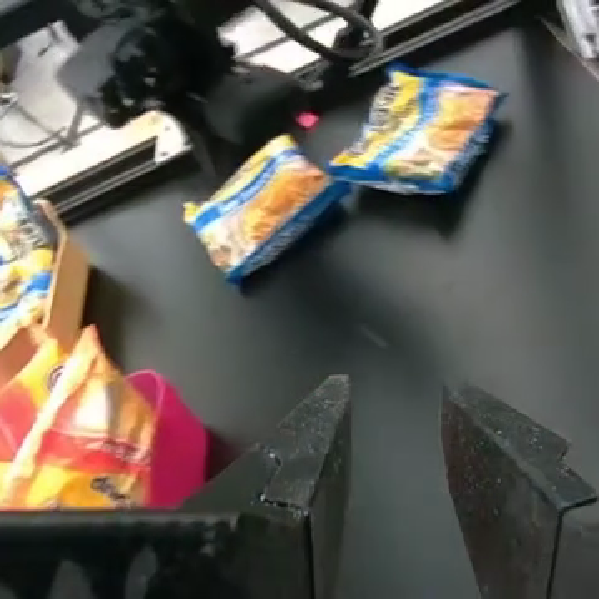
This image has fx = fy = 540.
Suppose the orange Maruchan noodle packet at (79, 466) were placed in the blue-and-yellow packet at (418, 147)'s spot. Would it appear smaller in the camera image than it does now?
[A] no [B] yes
B
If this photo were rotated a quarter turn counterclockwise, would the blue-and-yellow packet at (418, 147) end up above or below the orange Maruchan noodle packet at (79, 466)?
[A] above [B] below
A
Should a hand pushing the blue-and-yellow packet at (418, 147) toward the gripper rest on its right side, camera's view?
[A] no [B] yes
B
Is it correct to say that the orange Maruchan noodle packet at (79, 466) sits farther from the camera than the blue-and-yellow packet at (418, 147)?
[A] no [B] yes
A
